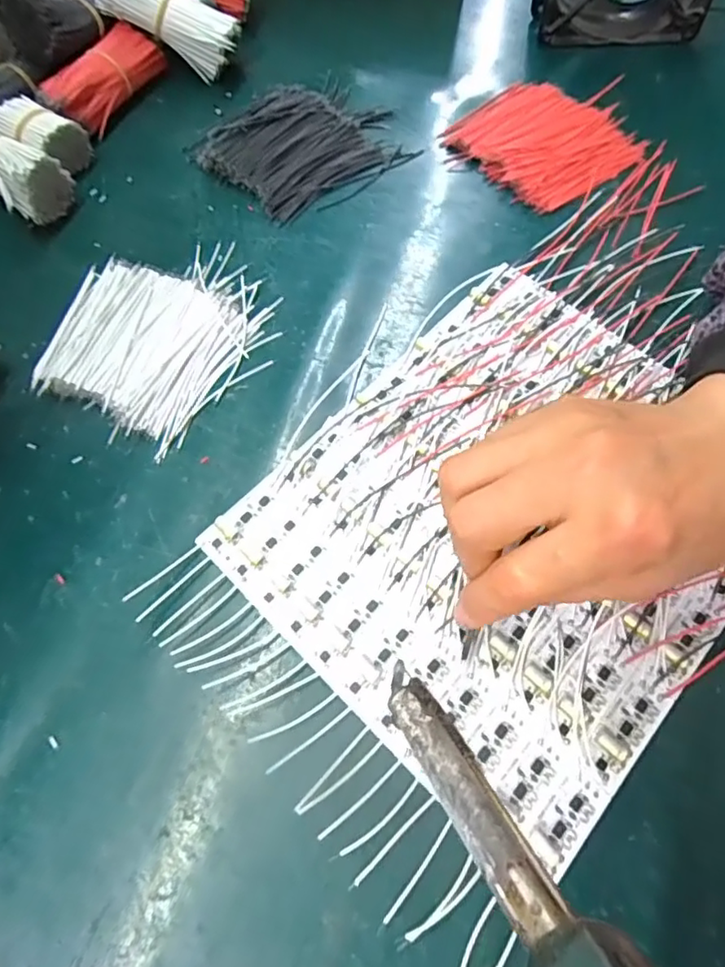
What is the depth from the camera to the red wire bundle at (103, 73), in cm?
40.5
